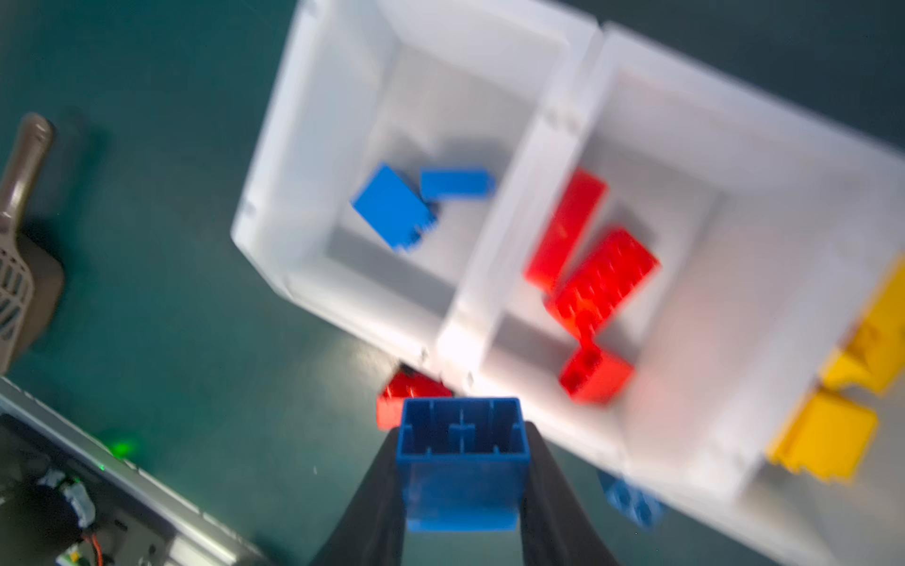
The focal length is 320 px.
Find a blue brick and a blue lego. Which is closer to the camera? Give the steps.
Blue brick: pixel (444, 183), depth ≈ 18.0 cm
Blue lego: pixel (463, 456), depth ≈ 7.6 cm
Compare the depths: 7.6 < 18.0
Closer: blue lego
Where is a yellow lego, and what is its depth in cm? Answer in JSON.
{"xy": [825, 443], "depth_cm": 17.6}
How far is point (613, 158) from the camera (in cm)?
19.8
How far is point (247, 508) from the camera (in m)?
0.27
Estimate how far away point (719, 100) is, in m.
0.12
